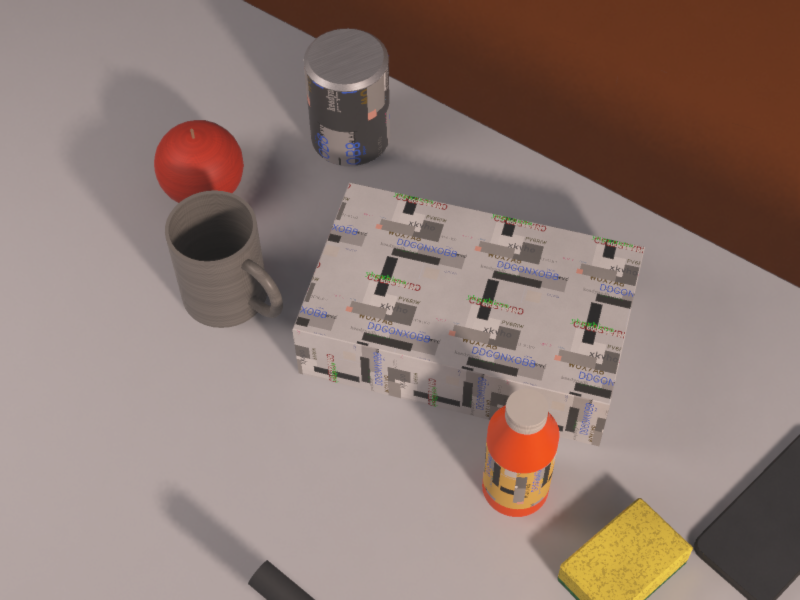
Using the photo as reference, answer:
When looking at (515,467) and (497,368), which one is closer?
(515,467)

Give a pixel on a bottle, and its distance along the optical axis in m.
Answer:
(520,454), 0.949 m

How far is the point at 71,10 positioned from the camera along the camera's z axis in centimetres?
133.7

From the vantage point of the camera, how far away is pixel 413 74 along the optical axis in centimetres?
242.6

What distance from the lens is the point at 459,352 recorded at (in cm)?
102.9

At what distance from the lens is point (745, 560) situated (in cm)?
99.8

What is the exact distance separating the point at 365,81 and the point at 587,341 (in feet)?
0.981

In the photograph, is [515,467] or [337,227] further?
[337,227]

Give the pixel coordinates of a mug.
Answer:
[229, 278]

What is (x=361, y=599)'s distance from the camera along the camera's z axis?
0.993 meters

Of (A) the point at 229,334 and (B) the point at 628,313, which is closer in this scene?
(B) the point at 628,313

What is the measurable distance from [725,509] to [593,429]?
118 mm

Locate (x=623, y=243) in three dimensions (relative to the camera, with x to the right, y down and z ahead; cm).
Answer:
(18.3, -4.6, 108.5)

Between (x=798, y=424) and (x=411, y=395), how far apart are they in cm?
31.4

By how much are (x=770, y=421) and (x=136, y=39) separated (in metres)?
0.709

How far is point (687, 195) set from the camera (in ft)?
7.437

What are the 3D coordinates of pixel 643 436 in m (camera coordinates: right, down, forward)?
(0.196, 0.110, 1.066)

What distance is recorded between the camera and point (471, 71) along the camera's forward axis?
242.9 centimetres

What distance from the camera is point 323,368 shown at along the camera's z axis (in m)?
1.081
